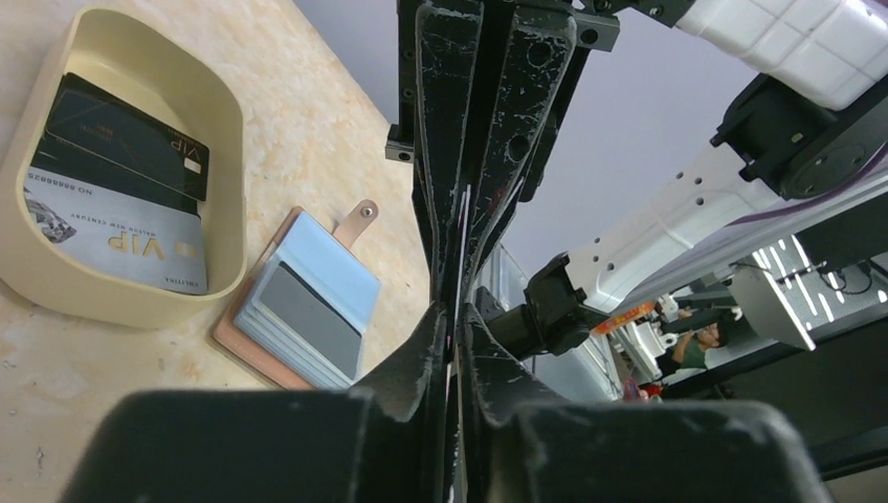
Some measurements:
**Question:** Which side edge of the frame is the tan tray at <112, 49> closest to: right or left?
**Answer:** left

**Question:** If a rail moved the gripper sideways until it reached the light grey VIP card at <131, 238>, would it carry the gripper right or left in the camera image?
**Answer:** left

